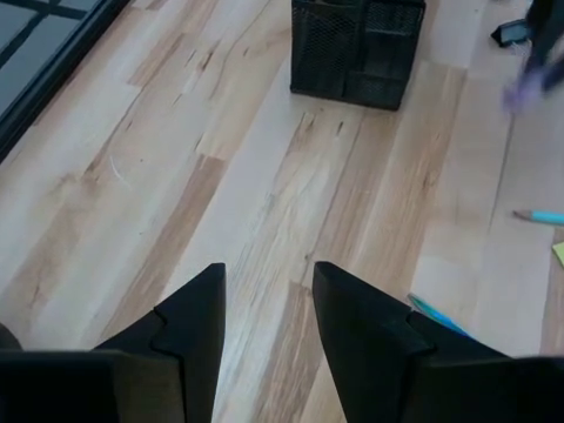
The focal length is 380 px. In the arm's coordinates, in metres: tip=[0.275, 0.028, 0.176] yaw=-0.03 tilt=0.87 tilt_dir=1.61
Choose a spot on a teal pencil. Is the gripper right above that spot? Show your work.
Teal pencil: pixel (549, 217)
Where the gripper would land: (274, 370)
Gap right in the picture ≈ 0.219 m
Gap up in the picture ≈ 0.105 m
Picture right, in the arm's axes = (cos(yaw), sin(yaw)) = (cos(-0.03), sin(-0.03)) = (1.000, -0.030)
Picture up, in the arm's axes = (-sin(yaw), cos(yaw)) = (0.030, 1.000)
Move = gap right × picture right + gap up × picture up = 0.219 × (1.000, -0.030) + 0.105 × (0.030, 1.000) = (0.222, 0.098) m
Target = tip + move = (0.275, 0.028) + (0.222, 0.098) = (0.497, 0.126) m
Length of the move = √(0.222² + 0.098²) = 0.243 m
Lined up (within 0.02 m)? 0.243 ≥ 0.02, so no
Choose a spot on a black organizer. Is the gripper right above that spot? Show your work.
Black organizer: pixel (354, 34)
Where the gripper would land: (274, 370)
Gap right in the picture ≈ 0.077 m
Gap up in the picture ≈ 0.239 m
Picture right, in the arm's axes = (cos(yaw), sin(yaw)) = (cos(-0.03), sin(-0.03)) = (1.000, -0.030)
Picture up, in the arm's axes = (-sin(yaw), cos(yaw)) = (0.030, 1.000)
Move = gap right × picture right + gap up × picture up = 0.077 × (1.000, -0.030) + 0.239 × (0.030, 1.000) = (0.084, 0.237) m
Target = tip + move = (0.275, 0.028) + (0.084, 0.237) = (0.359, 0.265) m
Length of the move = √(0.084² + 0.237²) = 0.251 m
Lined up (within 0.02 m)? 0.251 ≥ 0.02, so no
